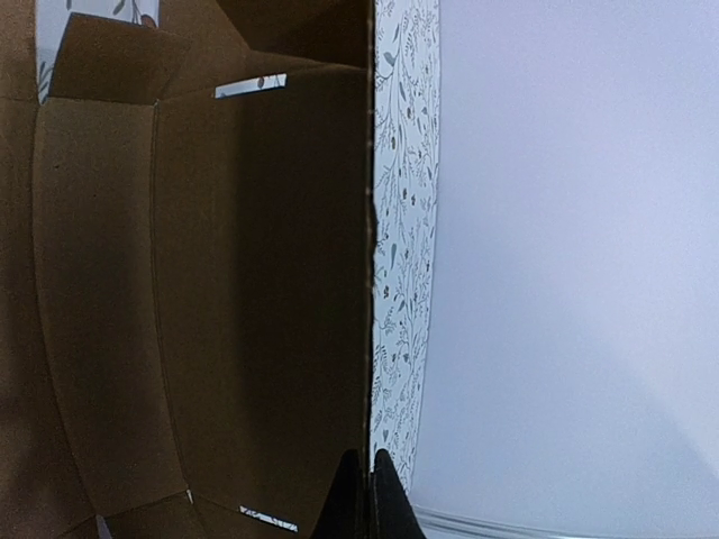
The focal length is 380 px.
Pixel (261, 312) lies at roughly 16 cm from the camera.
From the camera's viewpoint, the closer of pixel (64, 137) and pixel (652, 502) is pixel (64, 137).
From where the picture was taken, pixel (557, 486) is about 61 cm away.
The z-distance from the camera to pixel (601, 268) is 54 cm.
Measured from the camera, pixel (345, 505) is 6 cm away.
Relative to the camera, pixel (392, 422) sits at a depth of 53 cm.
